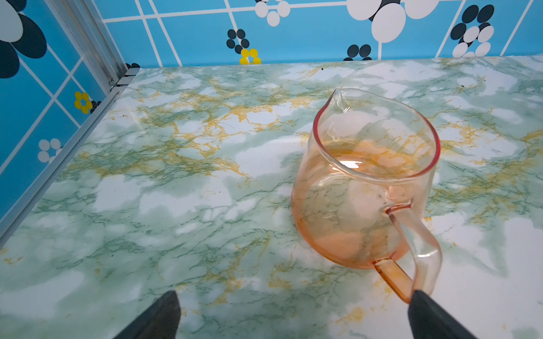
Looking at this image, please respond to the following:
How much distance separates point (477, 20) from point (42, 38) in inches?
25.78

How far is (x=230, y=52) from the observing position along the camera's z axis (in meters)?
0.422

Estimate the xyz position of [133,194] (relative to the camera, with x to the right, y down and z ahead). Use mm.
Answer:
(-131, 23, 239)

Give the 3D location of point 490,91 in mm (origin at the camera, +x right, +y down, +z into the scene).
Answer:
(302, -99, 295)

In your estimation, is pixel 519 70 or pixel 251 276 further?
pixel 519 70

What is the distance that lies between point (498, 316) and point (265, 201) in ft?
0.604

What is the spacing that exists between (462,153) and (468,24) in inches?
11.20

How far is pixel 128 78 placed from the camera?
16.31 inches

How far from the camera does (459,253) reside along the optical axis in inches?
6.72

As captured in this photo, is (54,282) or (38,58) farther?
(38,58)

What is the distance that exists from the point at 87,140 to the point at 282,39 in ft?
1.025

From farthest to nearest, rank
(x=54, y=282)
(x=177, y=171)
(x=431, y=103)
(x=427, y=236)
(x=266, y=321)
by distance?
1. (x=431, y=103)
2. (x=177, y=171)
3. (x=54, y=282)
4. (x=266, y=321)
5. (x=427, y=236)

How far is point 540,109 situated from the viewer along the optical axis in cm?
26.5

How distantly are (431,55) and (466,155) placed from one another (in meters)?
0.265

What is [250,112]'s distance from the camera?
308 millimetres

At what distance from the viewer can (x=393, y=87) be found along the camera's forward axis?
1.047ft

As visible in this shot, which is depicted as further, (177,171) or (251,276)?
(177,171)

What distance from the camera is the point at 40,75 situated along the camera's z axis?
0.337 m

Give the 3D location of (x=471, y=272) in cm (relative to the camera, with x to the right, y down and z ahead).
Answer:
(14.9, 7.2, 16.2)

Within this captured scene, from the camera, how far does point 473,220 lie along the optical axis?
186mm

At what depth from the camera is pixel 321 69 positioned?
36.4cm

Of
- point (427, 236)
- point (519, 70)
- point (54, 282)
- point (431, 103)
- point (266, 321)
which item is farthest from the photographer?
point (519, 70)

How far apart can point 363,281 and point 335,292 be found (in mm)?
22
